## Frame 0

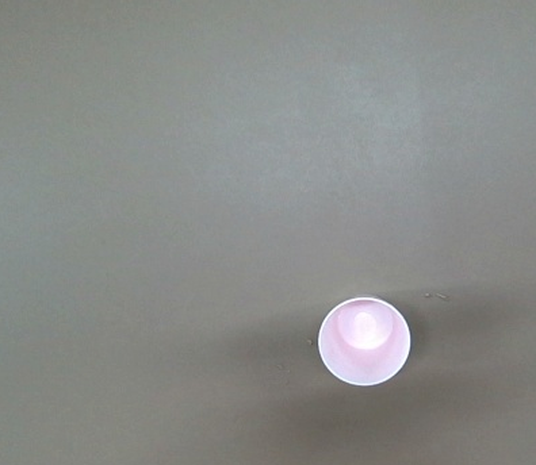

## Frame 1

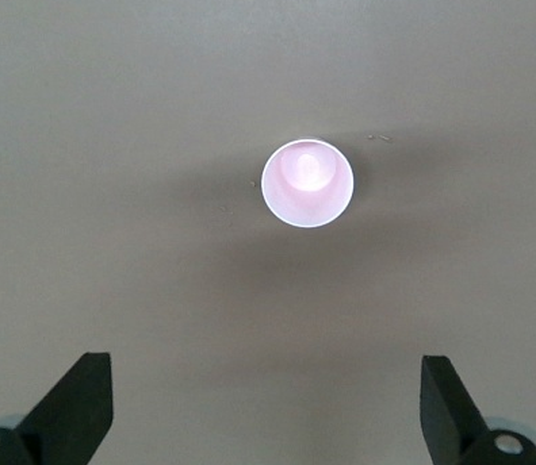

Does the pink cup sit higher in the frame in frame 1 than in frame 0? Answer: yes
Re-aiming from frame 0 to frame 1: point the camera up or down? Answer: down
